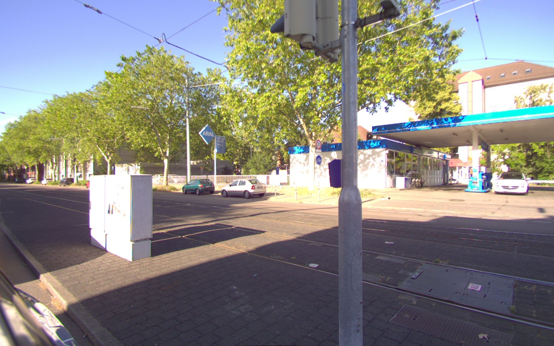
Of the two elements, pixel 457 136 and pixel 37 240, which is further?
pixel 457 136

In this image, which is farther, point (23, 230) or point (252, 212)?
point (252, 212)

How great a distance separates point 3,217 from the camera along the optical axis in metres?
10.8

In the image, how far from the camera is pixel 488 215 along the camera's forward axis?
10933 mm

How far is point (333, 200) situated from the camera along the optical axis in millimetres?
17958

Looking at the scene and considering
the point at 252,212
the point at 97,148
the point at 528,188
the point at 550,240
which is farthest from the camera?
the point at 97,148

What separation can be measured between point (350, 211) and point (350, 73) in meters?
10.9

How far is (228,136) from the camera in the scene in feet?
181

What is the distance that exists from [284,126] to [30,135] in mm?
62771

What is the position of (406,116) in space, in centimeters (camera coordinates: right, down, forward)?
(2844, -1149, 6091)

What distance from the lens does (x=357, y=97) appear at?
1891mm

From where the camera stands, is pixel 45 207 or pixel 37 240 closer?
pixel 37 240

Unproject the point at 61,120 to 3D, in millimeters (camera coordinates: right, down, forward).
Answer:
(-30827, -7251, 41898)

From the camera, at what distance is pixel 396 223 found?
840cm

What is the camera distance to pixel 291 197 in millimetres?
20502

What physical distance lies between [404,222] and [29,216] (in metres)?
13.0

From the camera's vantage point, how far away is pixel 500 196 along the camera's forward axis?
1763cm

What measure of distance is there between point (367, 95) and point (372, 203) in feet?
49.7

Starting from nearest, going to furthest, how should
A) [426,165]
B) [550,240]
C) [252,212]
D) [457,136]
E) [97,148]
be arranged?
[550,240] → [252,212] → [457,136] → [426,165] → [97,148]

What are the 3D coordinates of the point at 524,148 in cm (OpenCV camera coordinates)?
(3712, -340, 4244)

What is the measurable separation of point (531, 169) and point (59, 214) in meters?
54.9

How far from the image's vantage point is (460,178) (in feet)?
159

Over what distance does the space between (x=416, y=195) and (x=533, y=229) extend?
11.3 m
